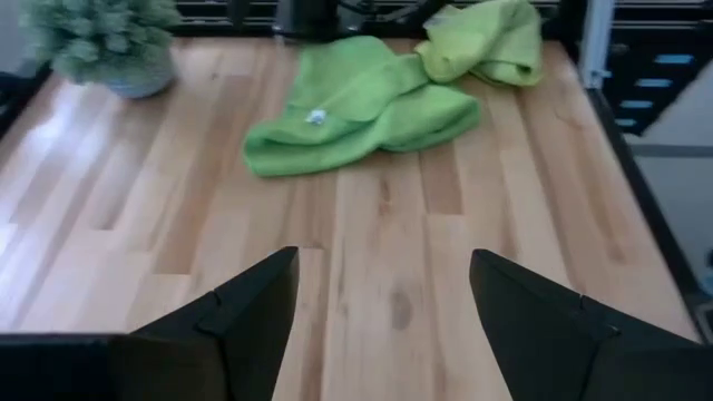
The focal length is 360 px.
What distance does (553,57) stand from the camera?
508 mm

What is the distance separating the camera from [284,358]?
0.295m

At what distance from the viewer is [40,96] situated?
0.477 metres

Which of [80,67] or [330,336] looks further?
[80,67]

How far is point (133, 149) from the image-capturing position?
423 mm

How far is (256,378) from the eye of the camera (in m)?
0.073

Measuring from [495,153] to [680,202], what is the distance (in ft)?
4.061

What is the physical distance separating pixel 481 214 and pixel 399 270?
0.353 feet

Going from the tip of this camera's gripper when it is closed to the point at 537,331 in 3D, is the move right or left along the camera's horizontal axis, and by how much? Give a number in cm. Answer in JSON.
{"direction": "right", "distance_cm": 2.7}

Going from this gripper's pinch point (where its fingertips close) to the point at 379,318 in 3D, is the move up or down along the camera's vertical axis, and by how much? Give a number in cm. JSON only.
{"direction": "down", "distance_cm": 8.0}

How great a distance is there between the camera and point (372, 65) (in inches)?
17.95

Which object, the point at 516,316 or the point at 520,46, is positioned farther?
the point at 520,46

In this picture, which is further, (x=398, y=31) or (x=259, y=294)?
(x=398, y=31)

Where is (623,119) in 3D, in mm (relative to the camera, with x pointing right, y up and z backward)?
(450, 144, -609)

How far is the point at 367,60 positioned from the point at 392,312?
318mm

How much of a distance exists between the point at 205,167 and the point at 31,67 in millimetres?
315

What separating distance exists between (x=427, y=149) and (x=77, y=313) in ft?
1.247

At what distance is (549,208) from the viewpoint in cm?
37.5

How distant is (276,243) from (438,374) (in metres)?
0.187

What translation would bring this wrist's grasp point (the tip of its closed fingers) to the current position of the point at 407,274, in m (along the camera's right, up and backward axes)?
(0.034, -0.047, -0.226)

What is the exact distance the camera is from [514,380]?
3.33 inches

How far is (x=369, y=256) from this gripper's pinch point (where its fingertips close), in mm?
239

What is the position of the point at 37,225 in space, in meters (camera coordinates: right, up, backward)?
(-0.330, -0.022, -0.365)

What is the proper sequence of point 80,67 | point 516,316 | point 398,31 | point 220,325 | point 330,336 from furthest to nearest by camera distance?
point 398,31 > point 80,67 > point 330,336 > point 516,316 > point 220,325

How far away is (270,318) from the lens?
7.9 centimetres

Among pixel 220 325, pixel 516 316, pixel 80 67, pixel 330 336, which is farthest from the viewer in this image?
pixel 80 67

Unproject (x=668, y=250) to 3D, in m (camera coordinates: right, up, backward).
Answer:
(0.299, -0.045, -0.345)
